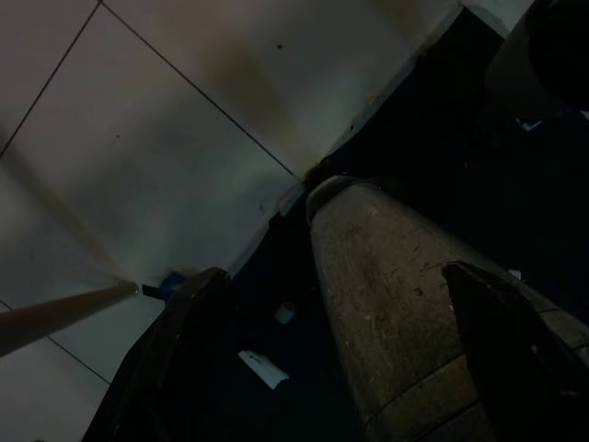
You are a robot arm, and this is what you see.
Measured from the camera, pixel (x=292, y=326) is 20 inches away.
The actual distance between pixel (x=409, y=53) and pixel (x=459, y=345) is close to 16 inches.
Measured in 3D, the distance from pixel (x=292, y=326) to pixel (x=33, y=214) is 15 inches.
